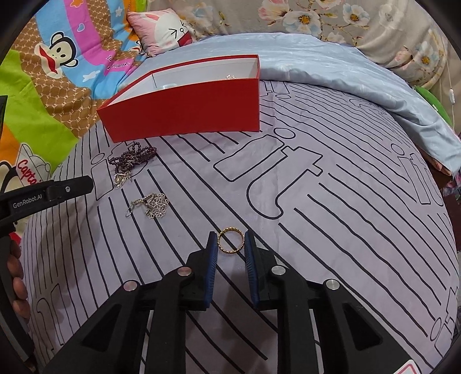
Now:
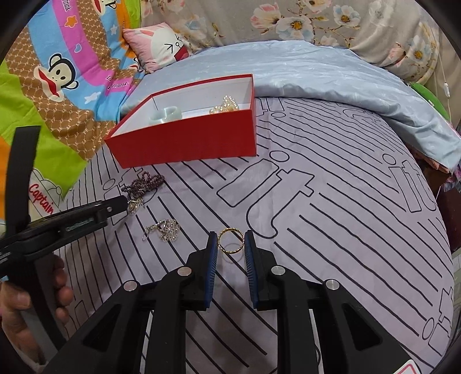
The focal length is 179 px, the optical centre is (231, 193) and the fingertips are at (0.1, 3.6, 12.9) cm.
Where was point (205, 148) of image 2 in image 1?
[203, 121]
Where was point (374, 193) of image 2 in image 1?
[385, 180]
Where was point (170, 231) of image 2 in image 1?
[157, 206]
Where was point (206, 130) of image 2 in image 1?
[206, 100]
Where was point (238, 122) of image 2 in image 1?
[243, 91]
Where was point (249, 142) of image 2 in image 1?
[252, 115]
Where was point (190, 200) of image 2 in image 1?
[183, 173]
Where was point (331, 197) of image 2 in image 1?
[341, 179]
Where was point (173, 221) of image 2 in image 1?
[162, 195]
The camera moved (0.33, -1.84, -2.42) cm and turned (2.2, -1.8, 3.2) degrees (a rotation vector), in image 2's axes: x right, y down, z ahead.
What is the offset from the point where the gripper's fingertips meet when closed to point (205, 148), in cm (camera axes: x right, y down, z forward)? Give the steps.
Same point in image 1: (203, 121)
Lens distortion: too large to triangulate
Depth by eye ≈ 22.2 cm
Right of the camera ≈ -3.4 cm
Down from the camera ≈ -5.8 cm
Offset = (right, down, depth) − fingertips = (-3.4, -5.8, 22.2) − (0.1, 3.6, 12.9) = (-3.5, -9.4, 9.3) cm
Would closing now pinch that exact spot? no
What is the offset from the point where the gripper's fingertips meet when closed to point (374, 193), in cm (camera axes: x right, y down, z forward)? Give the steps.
Same point in image 1: (385, 180)
Lens distortion: too large to triangulate
Depth by eye ≈ 15.9 cm
Right of the camera ≈ 16.6 cm
Down from the camera ≈ 0.0 cm
Offset = (right, down, depth) − fingertips = (16.6, 0.0, 15.9) − (0.1, 3.6, 12.9) = (16.5, -3.6, 3.0) cm
Would closing now pinch that exact spot? no
